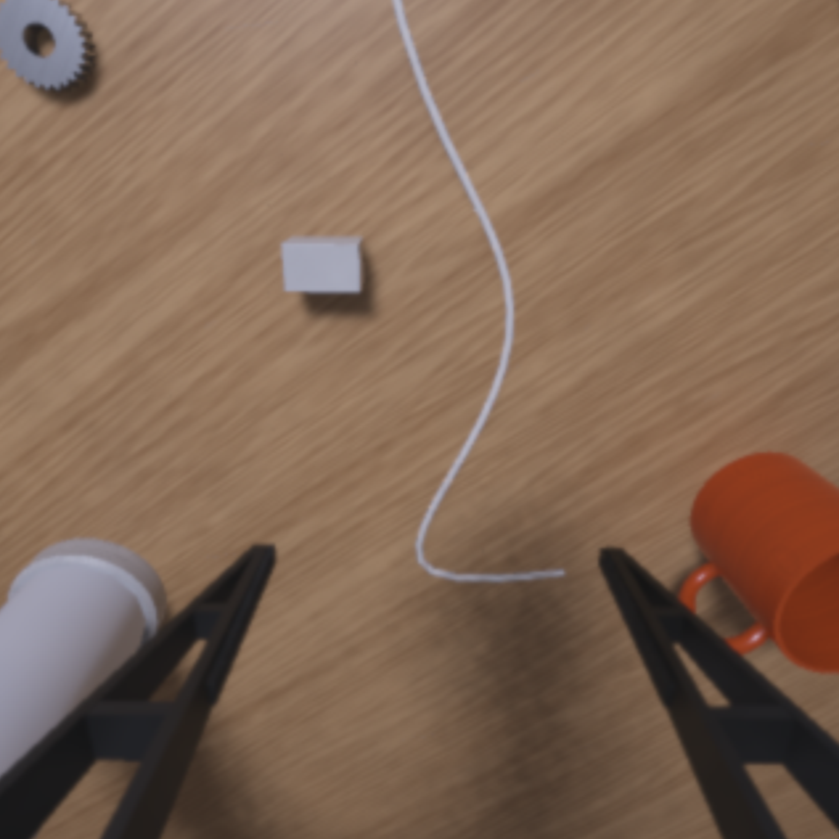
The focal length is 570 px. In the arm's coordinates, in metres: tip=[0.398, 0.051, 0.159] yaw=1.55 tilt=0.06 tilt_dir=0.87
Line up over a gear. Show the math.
Gear: pixel (25, 30)
Where the gripper would land: (412, 302)
Error right in the picture ≈ -0.175 m
Error up in the picture ≈ 0.125 m
Picture right, in the arm's axes = (cos(yaw), sin(yaw)) = (cos(1.55), sin(1.55)) = (0.021, 1.000)
Picture up, in the arm's axes = (-sin(yaw), cos(yaw)) = (-1.000, 0.021)
Move = error right × picture right + error up × picture up = -0.175 × (0.021, 1.000) + 0.125 × (-1.000, 0.021) = (-0.129, -0.172) m
New position = tip + move = (0.398, 0.051) + (-0.129, -0.172) = (0.269, -0.121) m
Distance to move = √((-0.129)² + (-0.172)²) = 0.215 m
Lined up to begin with (within 0.02 m)? 0.215 ≥ 0.02, so no
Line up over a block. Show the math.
Block: pixel (321, 263)
Where the gripper would land: (412, 302)
Error right in the picture ≈ -0.045 m
Error up in the picture ≈ 0.026 m
Picture right, in the arm's axes = (cos(yaw), sin(yaw)) = (cos(1.55), sin(1.55)) = (0.021, 1.000)
Picture up, in the arm's axes = (-sin(yaw), cos(yaw)) = (-1.000, 0.021)
Move = error right × picture right + error up × picture up = -0.045 × (0.021, 1.000) + 0.026 × (-1.000, 0.021) = (-0.027, -0.044) m
New position = tip + move = (0.398, 0.051) + (-0.027, -0.044) = (0.371, 0.007) m
Distance to move = √((-0.027)² + (-0.044)²) = 0.052 m
Lined up to begin with (within 0.02 m)? 0.052 ≥ 0.02, so no
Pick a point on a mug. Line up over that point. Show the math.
Mug: pixel (782, 538)
Where the gripper would land: (412, 302)
Error right in the picture ≈ 0.196 m
Error up in the picture ≈ -0.113 m
Picture right, in the arm's axes = (cos(yaw), sin(yaw)) = (cos(1.55), sin(1.55)) = (0.021, 1.000)
Picture up, in the arm's axes = (-sin(yaw), cos(yaw)) = (-1.000, 0.021)
Move = error right × picture right + error up × picture up = 0.196 × (0.021, 1.000) + (-0.113) × (-1.000, 0.021) = (0.117, 0.194) m
New position = tip + move = (0.398, 0.051) + (0.117, 0.194) = (0.515, 0.245) m
Distance to move = √(0.117² + 0.194²) = 0.227 m
Lined up to begin with (within 0.02 m)? 0.227 ≥ 0.02, so no
